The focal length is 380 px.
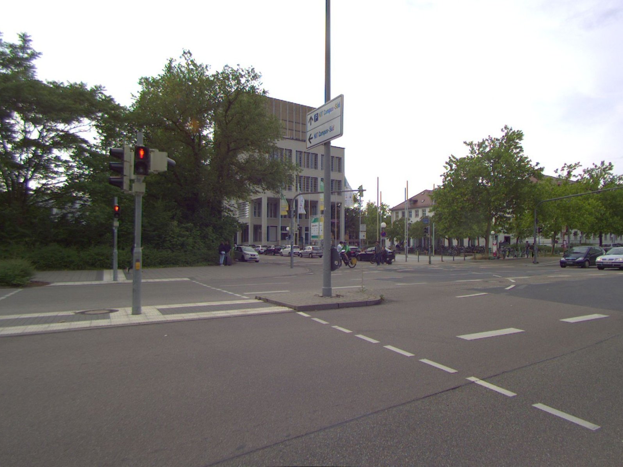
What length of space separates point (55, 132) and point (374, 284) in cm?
2440

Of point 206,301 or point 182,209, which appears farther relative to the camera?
point 182,209

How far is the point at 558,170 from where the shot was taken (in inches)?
1812

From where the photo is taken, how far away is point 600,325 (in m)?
6.55

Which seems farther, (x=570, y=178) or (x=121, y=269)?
(x=570, y=178)

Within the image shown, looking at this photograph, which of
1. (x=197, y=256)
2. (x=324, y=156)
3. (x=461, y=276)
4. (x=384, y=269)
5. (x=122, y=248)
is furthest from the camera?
(x=197, y=256)

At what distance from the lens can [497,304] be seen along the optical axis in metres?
8.40

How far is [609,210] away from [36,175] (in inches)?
2514

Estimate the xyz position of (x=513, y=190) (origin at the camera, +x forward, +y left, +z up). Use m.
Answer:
(35.74, -18.93, 3.84)

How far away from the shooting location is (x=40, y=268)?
1914 cm

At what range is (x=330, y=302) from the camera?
27.4 ft

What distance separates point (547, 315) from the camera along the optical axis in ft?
23.9

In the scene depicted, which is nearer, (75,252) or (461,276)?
(461,276)

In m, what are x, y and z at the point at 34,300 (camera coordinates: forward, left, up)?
(9.19, 6.60, -1.54)

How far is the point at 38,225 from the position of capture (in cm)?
2088

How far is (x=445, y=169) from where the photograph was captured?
38.8m

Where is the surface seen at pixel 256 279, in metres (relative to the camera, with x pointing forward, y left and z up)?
(15.42, 2.22, -1.79)

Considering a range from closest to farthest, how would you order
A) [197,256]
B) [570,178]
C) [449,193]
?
[197,256] < [449,193] < [570,178]

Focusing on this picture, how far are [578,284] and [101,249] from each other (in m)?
22.3

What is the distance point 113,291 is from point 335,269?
12954mm

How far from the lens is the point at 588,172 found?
5440 centimetres

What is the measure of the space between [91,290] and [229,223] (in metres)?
21.1

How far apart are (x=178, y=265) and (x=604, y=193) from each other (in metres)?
57.8
